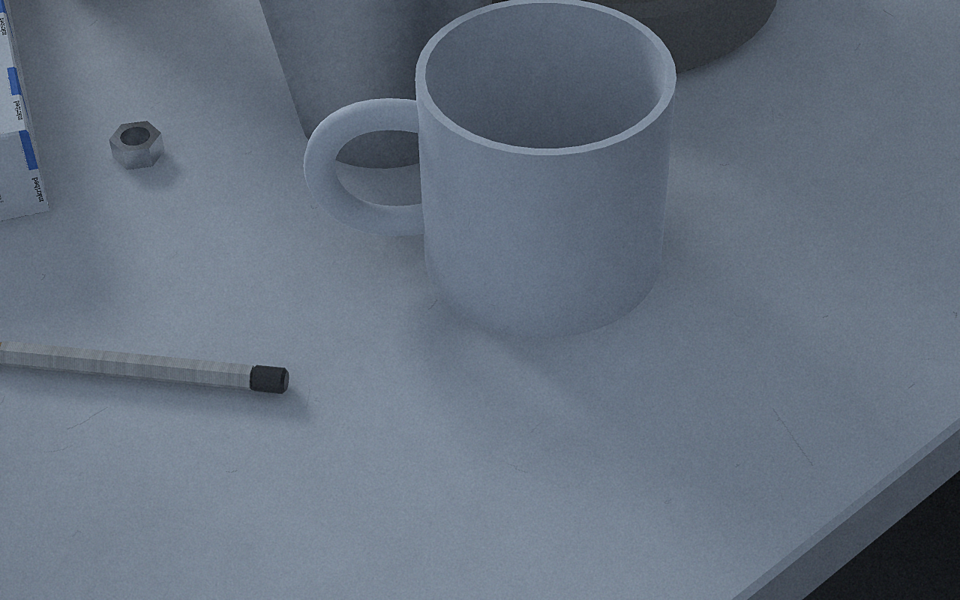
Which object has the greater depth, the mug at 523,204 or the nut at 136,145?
The nut.
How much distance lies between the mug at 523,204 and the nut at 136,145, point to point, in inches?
Approx. 7.0 inches.
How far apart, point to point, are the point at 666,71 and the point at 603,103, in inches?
Approx. 2.0 inches.
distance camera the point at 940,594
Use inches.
Approx. 55.4 inches.
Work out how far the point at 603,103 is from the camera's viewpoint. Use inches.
Approx. 21.5 inches.
